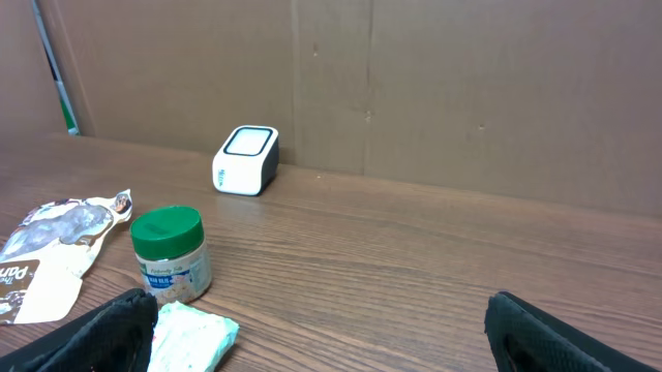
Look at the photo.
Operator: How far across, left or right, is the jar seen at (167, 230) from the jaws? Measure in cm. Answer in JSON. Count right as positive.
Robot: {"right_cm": -15.5}
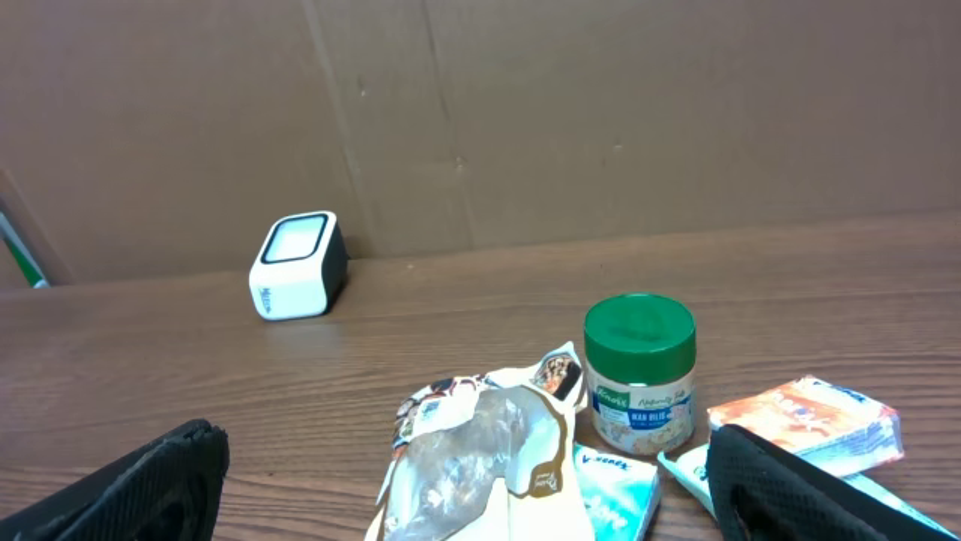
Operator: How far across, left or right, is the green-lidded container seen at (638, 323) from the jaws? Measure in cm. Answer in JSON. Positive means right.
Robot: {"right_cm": 9.7}
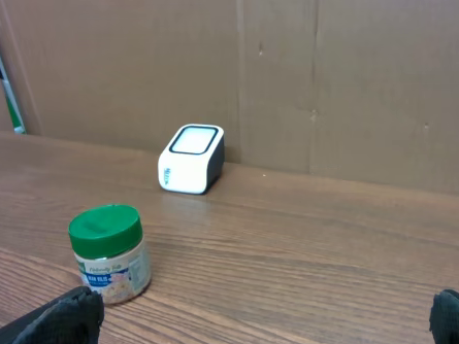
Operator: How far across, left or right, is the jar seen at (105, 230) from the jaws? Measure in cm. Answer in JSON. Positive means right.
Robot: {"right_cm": -16.1}
